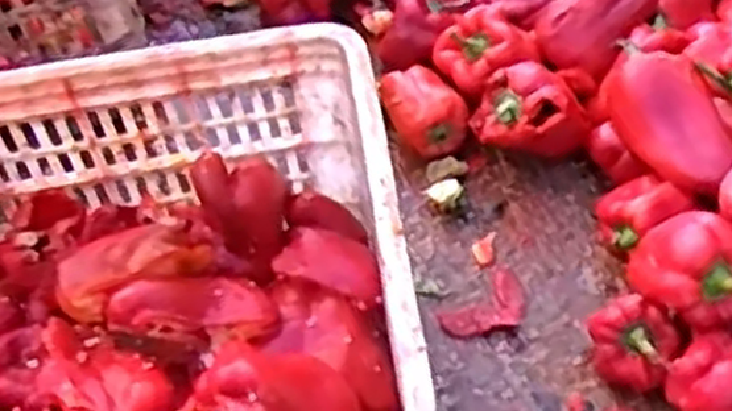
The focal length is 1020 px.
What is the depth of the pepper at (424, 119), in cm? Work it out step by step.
Edge pixels: (410, 67), (448, 156)
True span ≈ 8.4 cm
Apparent span = sqrt((448 - 410)^2 + (156 - 67)^2) = 97 px
Depth = focal length * true span / apparent span = 1020 * 8.4 / 97 = 88.3 cm
